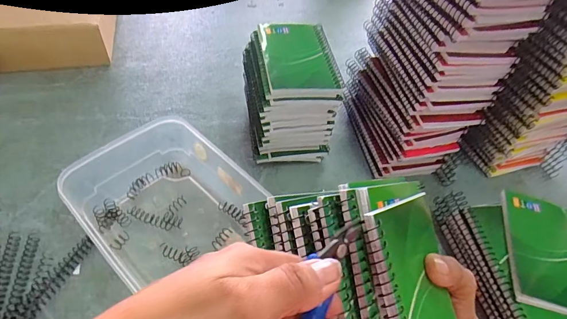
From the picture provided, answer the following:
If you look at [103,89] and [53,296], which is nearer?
[53,296]

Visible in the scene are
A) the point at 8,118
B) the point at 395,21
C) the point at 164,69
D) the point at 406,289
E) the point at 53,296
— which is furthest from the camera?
the point at 164,69

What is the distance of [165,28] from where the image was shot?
0.735 m

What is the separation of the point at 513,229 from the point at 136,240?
41.3 centimetres

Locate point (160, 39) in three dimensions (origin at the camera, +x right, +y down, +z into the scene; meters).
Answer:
(-0.231, -0.226, 0.706)

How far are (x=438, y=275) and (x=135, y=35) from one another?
678 mm

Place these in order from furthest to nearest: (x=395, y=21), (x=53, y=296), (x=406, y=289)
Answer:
(x=395, y=21), (x=53, y=296), (x=406, y=289)

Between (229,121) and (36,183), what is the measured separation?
0.264m

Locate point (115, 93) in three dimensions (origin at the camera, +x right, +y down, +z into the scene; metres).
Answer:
(-0.266, -0.105, 0.595)

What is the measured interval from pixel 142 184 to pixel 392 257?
1.151 ft

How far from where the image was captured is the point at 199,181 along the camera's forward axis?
48.8cm

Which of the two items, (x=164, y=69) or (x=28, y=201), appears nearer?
(x=28, y=201)

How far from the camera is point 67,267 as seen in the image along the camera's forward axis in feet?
1.325

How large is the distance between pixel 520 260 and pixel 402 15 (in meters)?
0.291

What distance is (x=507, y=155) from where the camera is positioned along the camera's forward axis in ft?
1.625

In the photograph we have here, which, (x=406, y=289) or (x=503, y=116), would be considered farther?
(x=503, y=116)

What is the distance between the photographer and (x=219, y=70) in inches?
25.57

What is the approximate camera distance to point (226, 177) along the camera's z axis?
0.443 meters

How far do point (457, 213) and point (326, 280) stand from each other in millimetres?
321

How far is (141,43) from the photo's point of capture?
694 mm

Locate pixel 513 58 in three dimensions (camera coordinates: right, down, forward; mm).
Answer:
(232, -102, 380)

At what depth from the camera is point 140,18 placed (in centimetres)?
76.0

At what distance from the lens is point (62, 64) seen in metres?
0.633
